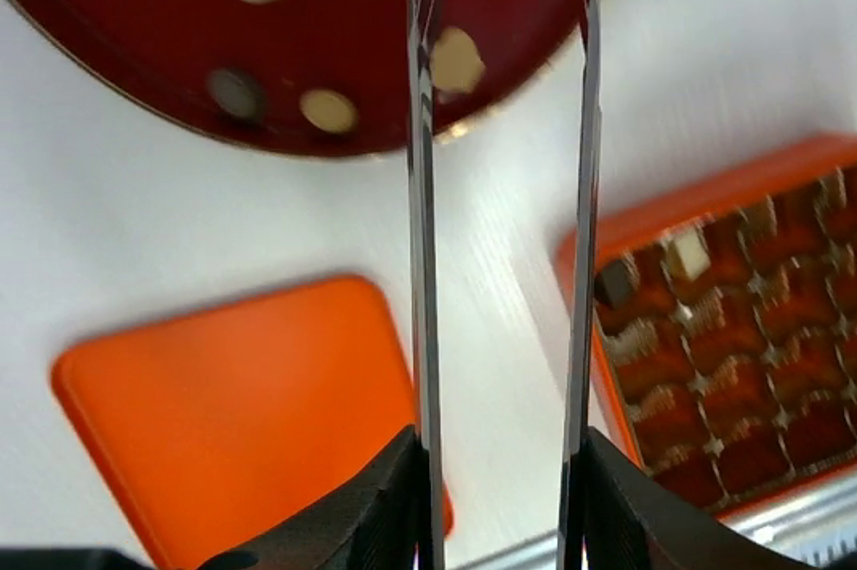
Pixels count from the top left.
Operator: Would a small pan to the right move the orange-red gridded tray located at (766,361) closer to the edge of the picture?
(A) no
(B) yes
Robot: (A) no
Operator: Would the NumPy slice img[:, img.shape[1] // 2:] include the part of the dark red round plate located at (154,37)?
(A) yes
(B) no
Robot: (B) no
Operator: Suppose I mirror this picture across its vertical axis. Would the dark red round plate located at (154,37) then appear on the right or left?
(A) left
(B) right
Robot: (B) right
